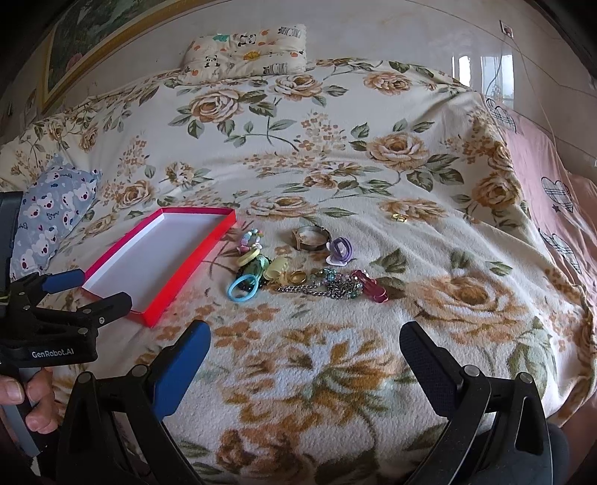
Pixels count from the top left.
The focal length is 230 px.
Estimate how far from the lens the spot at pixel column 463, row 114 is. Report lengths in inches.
I'd estimate 19.4 in.
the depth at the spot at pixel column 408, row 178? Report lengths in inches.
Around 22.8 in.
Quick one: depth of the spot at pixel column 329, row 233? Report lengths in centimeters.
Looks like 37.0 cm.
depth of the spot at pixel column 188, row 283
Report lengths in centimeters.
Maybe 30.3 cm.
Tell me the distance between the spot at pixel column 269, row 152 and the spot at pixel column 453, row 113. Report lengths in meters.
Around 0.609 m, point to point.
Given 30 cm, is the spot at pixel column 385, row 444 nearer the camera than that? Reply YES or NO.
YES.
